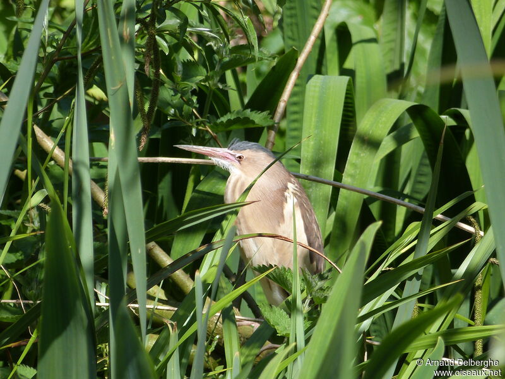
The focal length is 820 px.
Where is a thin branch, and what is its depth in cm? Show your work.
Pixel: (327, 182)
Edge pixels: (93, 160), (481, 232)
Apparent size = √((481 - 93)² + (232 - 160)²) = 395 px
Physical size ≈ 35.4 cm
Distance from the camera = focal length · physical size / apparent size = 820 · 35.4 / 395 = 73.5 cm
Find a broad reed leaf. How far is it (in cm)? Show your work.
Pixel: (322, 137)
Edge pixels: (321, 234), (326, 76)
Apparent size = √((326 - 321)² + (234 - 76)²) = 158 px
Physical size ≈ 16.7 cm
Distance from the camera = focal length · physical size / apparent size = 820 · 16.7 / 158 = 86.7 cm
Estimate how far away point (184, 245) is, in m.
0.827
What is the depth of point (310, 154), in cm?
86.3
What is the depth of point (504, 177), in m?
0.480
